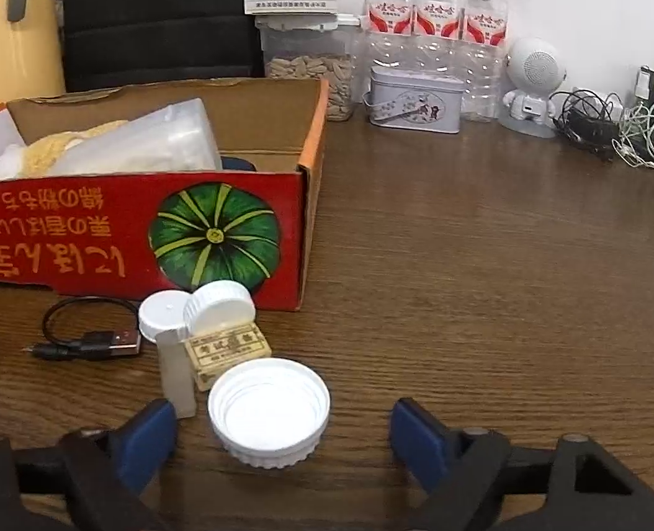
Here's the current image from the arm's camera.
<question>How far from the camera would you say the spot at (535, 177) is in centimeters? Leave out the unit.</question>
<answer>40.9</answer>
<question>If I'm looking through this camera, how far away is the spot at (43, 347) in centimeters? Leave out the unit.</question>
<answer>17.3</answer>
<question>How far off is the spot at (546, 383) from whoever took this picture in centimeters? Leave out the unit.</question>
<answer>18.3</answer>
<question>Need depth of the spot at (280, 490) from the camera. Measure in centimeters. Leave out the unit.</question>
<answer>13.7</answer>
<question>Report the depth value at the spot at (280, 428). Measure in centimeters. Leave out the unit.</question>
<answer>13.5</answer>
